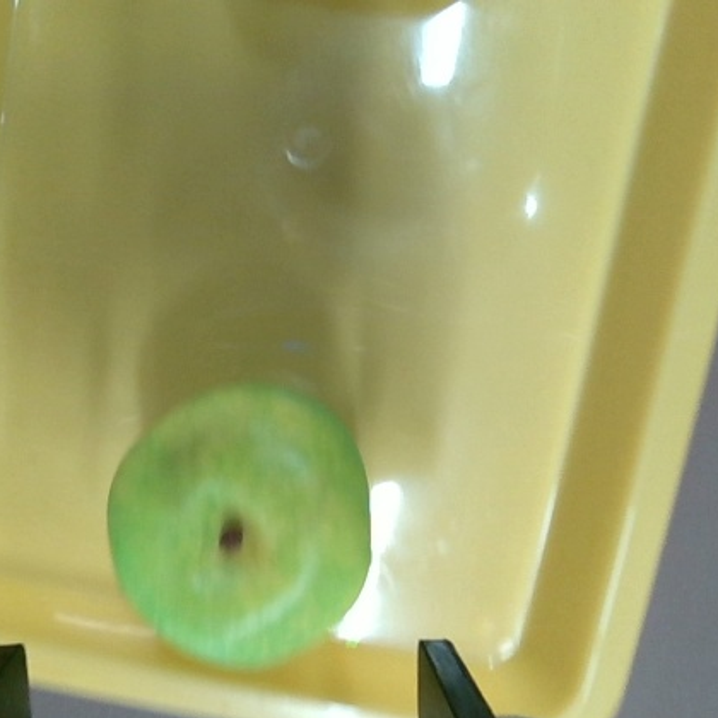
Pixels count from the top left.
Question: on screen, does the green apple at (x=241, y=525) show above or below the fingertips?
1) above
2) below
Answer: 1)

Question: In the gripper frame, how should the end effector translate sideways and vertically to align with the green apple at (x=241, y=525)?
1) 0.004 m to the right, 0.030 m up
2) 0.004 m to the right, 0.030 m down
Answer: 1)

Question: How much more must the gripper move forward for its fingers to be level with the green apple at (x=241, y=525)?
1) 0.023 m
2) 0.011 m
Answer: 2)

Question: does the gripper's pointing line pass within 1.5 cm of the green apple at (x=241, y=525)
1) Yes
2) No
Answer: 2)

